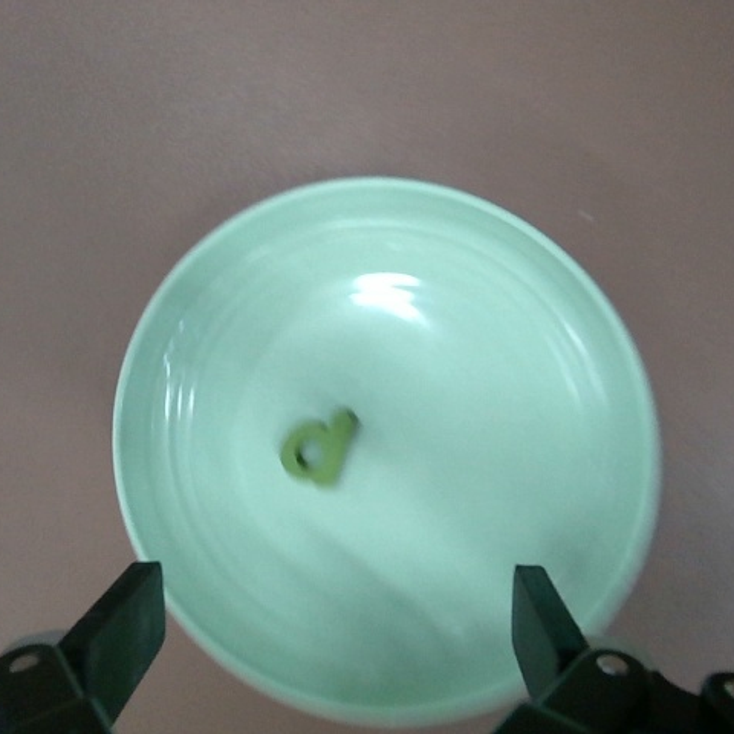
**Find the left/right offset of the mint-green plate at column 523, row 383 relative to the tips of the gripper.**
66 millimeters right

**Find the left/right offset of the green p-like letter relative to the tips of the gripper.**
13 millimeters left

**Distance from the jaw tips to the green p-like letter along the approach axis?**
73 millimeters

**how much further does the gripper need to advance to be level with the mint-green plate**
63 millimeters

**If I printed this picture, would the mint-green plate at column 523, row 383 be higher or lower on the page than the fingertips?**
higher

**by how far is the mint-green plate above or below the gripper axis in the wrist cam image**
53 millimeters up

